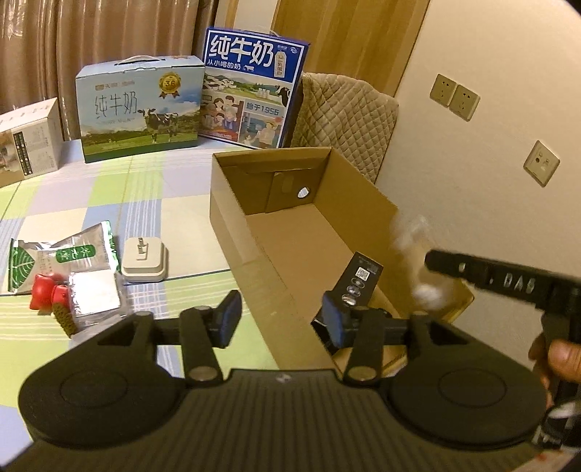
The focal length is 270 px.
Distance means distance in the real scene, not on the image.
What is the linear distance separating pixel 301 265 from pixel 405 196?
638mm

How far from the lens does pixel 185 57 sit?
491mm

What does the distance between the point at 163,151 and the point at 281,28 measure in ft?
1.386

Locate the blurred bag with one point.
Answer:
[417, 250]

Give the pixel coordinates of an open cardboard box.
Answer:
(254, 232)

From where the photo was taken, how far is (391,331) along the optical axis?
90 millimetres

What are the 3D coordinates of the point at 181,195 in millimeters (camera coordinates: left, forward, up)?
(189, 471, 69)

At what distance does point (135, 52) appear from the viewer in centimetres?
98.7

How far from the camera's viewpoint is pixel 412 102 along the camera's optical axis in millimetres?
773

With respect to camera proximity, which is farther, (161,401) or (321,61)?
(321,61)

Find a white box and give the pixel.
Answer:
(29, 142)

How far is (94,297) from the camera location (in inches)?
10.46

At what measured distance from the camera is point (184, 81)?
46.4 cm

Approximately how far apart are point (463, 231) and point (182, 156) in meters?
0.798

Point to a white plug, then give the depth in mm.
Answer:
(145,260), 327 mm

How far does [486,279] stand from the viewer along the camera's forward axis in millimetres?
133

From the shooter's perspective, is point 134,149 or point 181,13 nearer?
point 134,149

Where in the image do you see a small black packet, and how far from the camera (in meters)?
(361, 276), 0.319 meters

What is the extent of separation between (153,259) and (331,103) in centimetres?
63.3

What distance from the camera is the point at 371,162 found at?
91.9cm

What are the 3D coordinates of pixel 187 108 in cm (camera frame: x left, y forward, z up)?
(20.8, 51.0, 26.5)

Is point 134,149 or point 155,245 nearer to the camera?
point 155,245
